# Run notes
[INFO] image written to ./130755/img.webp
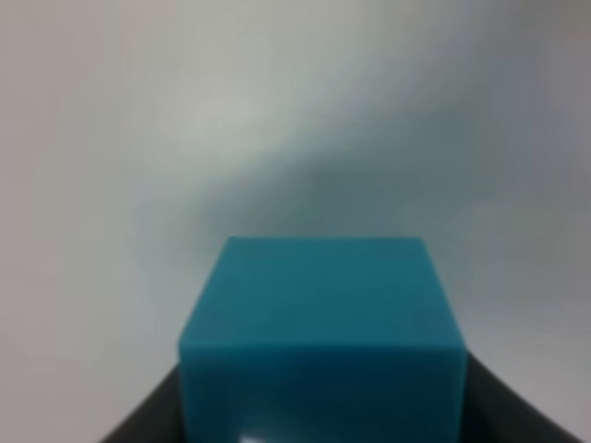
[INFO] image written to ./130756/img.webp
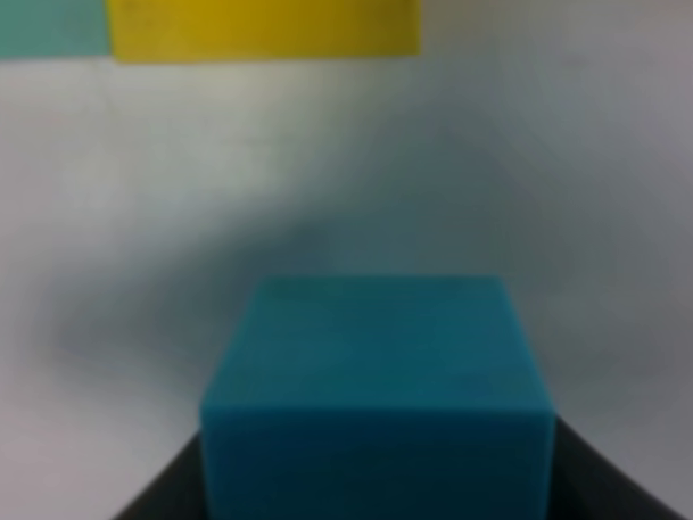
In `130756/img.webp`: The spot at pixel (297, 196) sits 6.0 in from the camera.
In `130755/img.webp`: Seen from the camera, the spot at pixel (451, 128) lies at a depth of 6.3 in.
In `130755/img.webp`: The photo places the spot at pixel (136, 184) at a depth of 6.6 in.
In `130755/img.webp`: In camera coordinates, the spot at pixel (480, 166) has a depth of 6.4 in.
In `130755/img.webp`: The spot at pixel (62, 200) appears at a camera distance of 6.7 in.
